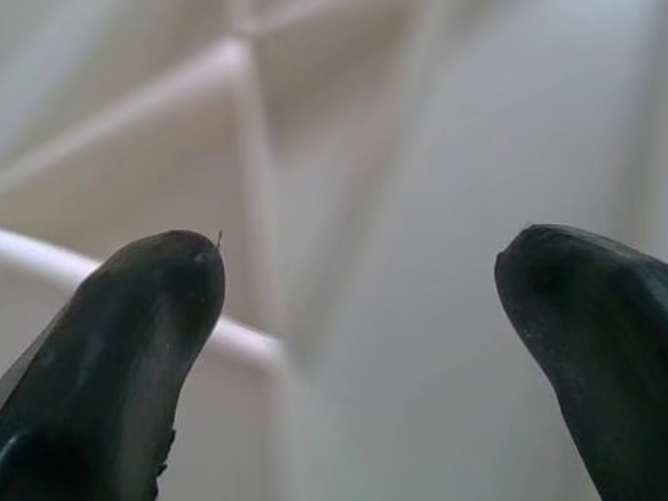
depth of the spot at pixel (101, 376) - 6 cm.
the spot at pixel (160, 391) camera distance - 7 cm.
additional distance the spot at pixel (525, 283) beyond the spot at pixel (121, 347) - 3 cm.
the spot at pixel (525, 283) → the spot at pixel (121, 347) length - 6 cm.
depth reading for the spot at pixel (142, 443) - 7 cm.
depth of the spot at pixel (142, 278) - 8 cm.
Distance (the spot at pixel (142, 278), the spot at pixel (611, 469)) - 6 cm.
